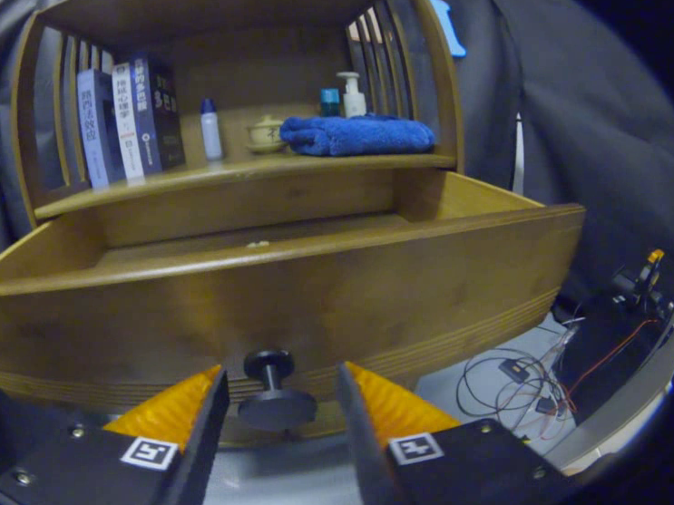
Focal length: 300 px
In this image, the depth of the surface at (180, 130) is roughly 519 millimetres.
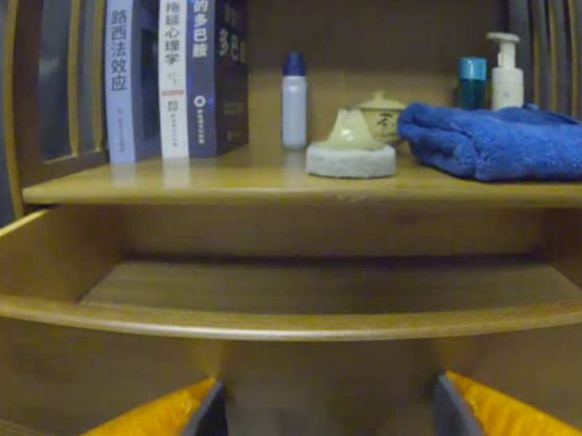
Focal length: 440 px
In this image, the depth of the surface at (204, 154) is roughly 496 millimetres.
